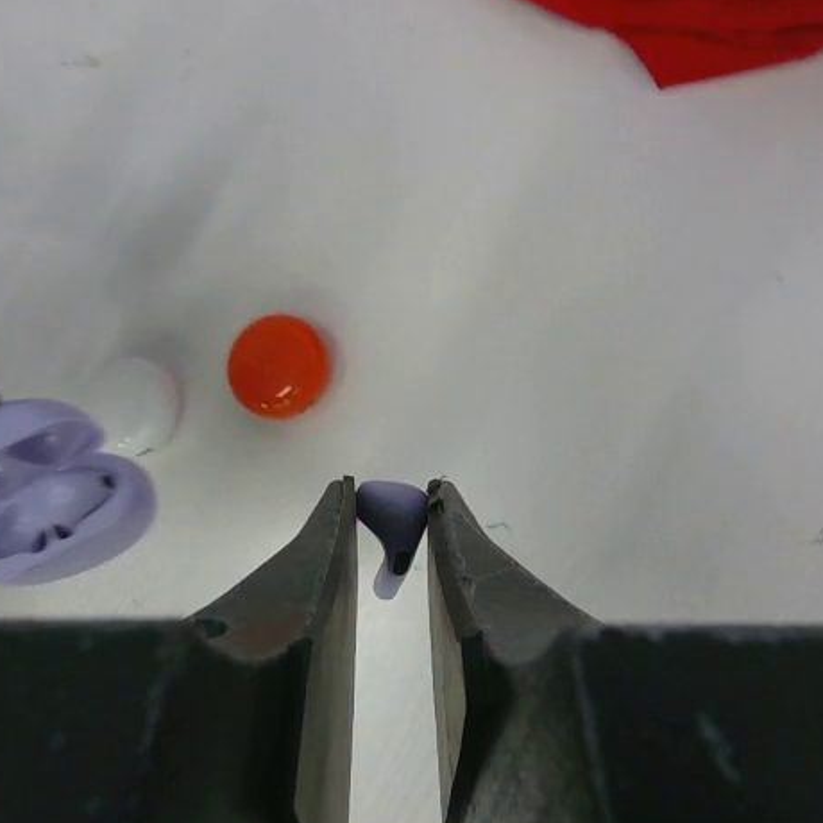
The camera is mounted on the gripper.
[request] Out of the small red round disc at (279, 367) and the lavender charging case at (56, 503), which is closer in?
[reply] The lavender charging case.
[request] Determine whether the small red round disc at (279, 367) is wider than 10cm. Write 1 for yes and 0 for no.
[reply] 0
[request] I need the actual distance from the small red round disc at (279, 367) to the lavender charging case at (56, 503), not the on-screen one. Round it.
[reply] 0.15m.
